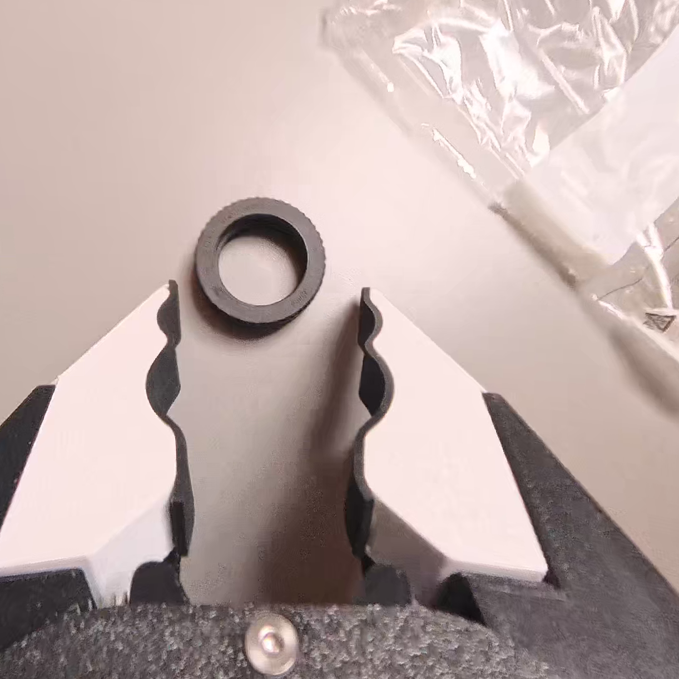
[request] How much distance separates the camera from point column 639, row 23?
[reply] About 17.3cm from the camera.
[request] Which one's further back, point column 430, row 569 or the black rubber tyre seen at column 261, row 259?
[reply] The black rubber tyre seen at column 261, row 259 is more distant.
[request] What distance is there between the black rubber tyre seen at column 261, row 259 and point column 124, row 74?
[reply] It's about 8.5cm.
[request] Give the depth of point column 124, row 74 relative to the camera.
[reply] It's roughly 15.2cm from the lens.
